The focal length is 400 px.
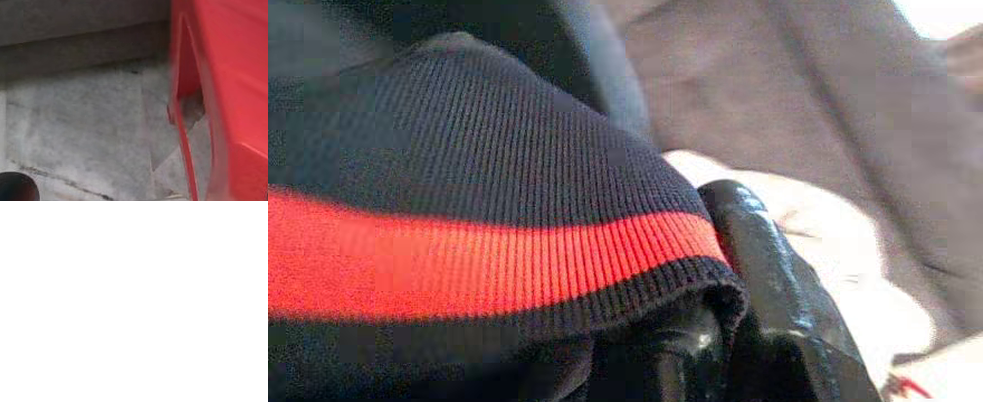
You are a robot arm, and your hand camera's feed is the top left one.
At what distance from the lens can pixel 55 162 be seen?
755 millimetres

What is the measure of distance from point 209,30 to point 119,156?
48.2 cm

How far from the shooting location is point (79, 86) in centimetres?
82.5

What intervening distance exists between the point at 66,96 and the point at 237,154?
2.010 feet

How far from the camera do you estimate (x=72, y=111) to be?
80.0 centimetres

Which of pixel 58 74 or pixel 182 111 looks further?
pixel 58 74

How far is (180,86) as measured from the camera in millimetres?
579

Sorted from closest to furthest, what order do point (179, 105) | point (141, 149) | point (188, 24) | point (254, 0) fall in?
point (254, 0) → point (188, 24) → point (179, 105) → point (141, 149)

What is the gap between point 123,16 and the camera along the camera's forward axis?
538 millimetres

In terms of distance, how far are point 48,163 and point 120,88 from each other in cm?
20.8

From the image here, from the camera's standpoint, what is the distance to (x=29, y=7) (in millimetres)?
508

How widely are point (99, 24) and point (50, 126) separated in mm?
312

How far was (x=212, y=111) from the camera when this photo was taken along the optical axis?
0.924 ft

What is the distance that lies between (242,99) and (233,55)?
3.4 cm

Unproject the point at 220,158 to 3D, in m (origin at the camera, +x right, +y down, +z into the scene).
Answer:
(0.059, 0.040, 0.269)

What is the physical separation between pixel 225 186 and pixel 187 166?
310 millimetres

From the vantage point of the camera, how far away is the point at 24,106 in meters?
0.827

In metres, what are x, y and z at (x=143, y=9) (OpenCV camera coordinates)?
(0.012, -0.117, 0.530)

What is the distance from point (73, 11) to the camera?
0.520m

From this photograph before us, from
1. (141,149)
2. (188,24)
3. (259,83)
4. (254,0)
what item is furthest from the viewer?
(141,149)

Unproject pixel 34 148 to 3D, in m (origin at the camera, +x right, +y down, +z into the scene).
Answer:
(-0.200, 0.097, 0.776)
